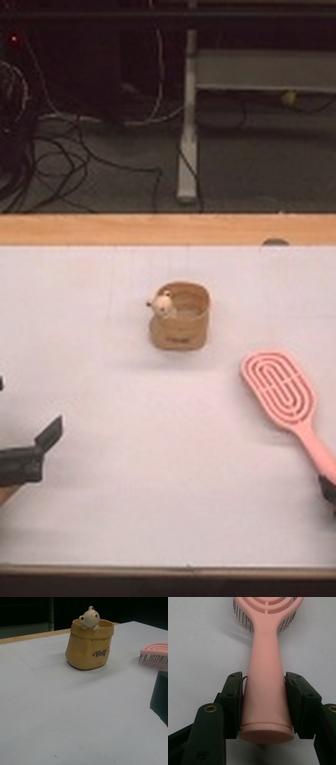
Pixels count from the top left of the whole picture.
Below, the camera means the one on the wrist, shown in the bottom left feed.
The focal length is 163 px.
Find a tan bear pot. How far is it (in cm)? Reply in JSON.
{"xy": [89, 644], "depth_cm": 27.6}
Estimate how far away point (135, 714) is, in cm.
21.4
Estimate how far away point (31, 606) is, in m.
1.65
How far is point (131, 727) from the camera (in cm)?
19.5
